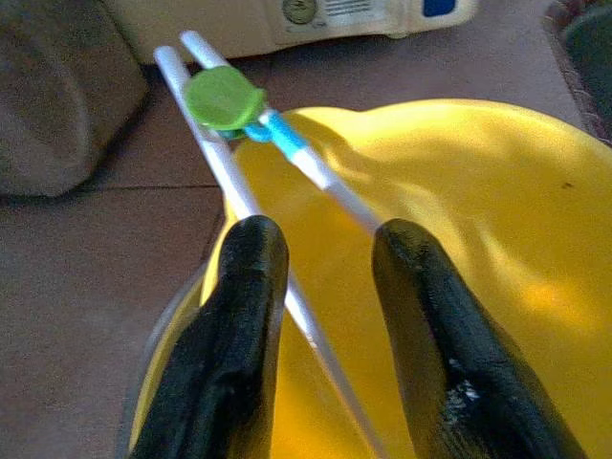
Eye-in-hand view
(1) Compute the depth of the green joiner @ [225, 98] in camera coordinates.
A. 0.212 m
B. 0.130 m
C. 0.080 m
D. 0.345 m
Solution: B. 0.130 m
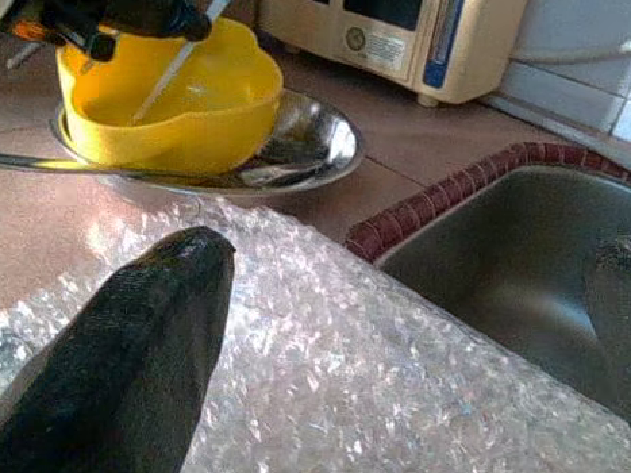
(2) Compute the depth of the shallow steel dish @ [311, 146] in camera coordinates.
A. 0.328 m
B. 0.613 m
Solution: A. 0.328 m
